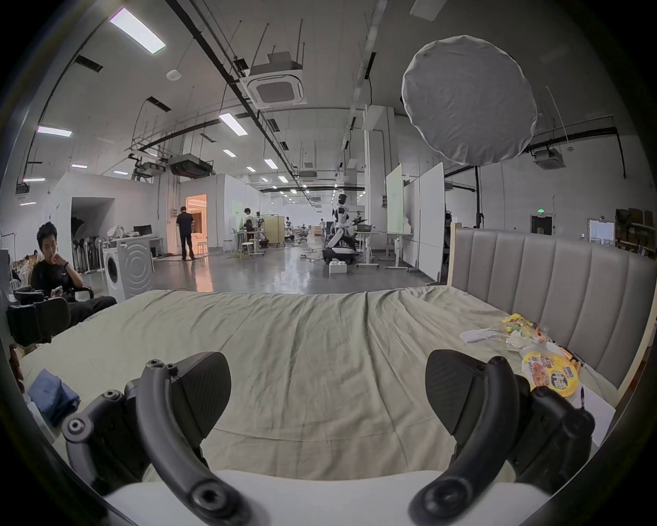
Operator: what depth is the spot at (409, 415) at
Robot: Close to 28cm.
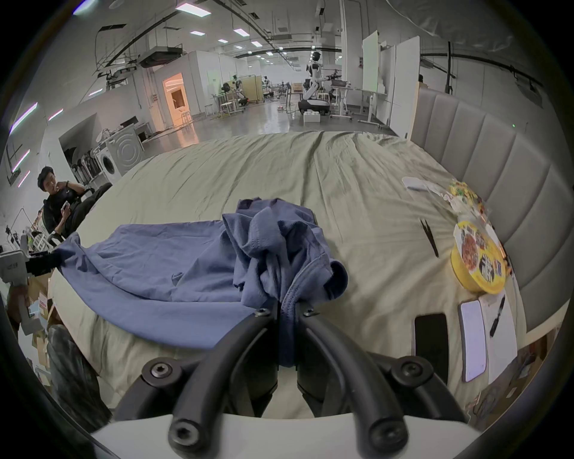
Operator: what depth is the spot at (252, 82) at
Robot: Close to 506cm.
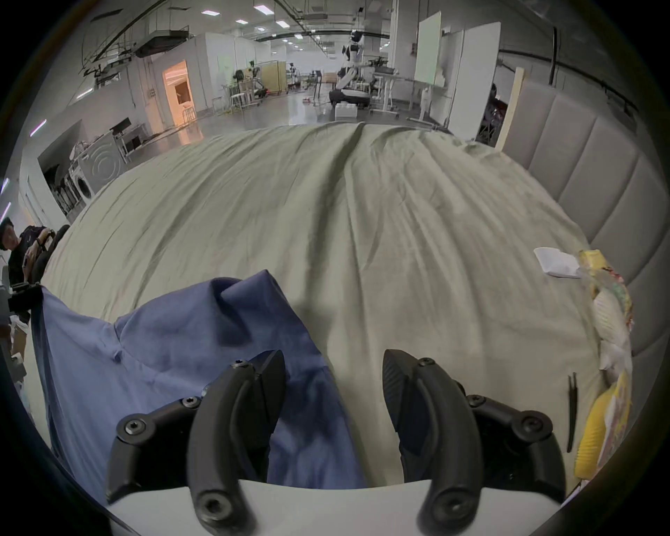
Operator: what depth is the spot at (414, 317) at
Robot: Close to 15cm.
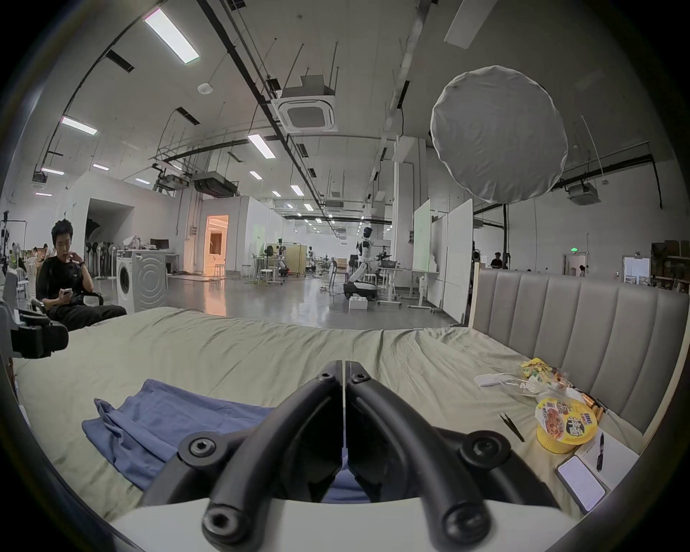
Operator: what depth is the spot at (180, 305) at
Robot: Close to 271cm.
